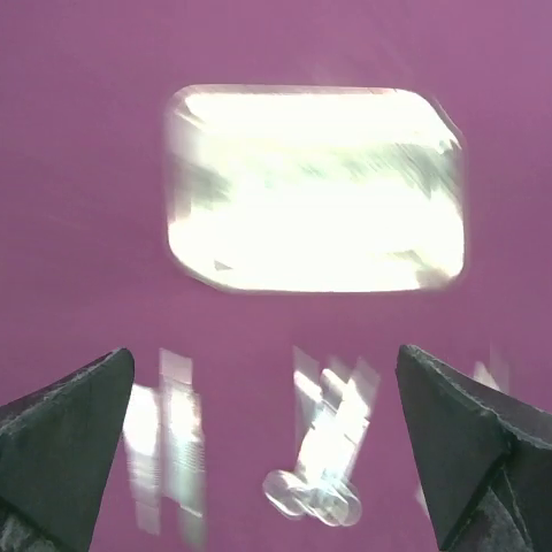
How wide should I open the fingers to get around the rectangular shiny steel tray at x=315, y=190? Give it in centimeters.
approximately 18.2 centimetres

How long is the rectangular shiny steel tray at x=315, y=190? Give it in centimeters.
approximately 26.4 centimetres

